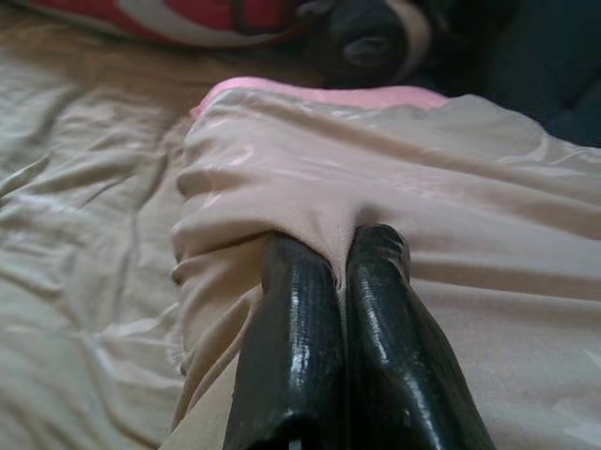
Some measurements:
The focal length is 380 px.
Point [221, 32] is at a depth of 60cm.
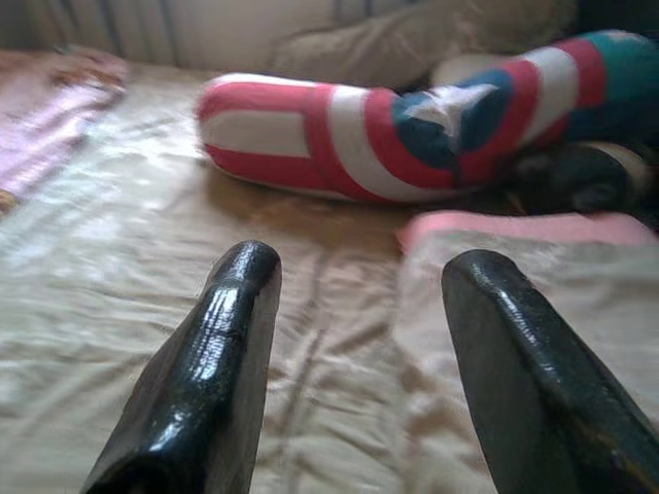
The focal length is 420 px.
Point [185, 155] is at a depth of 93cm.
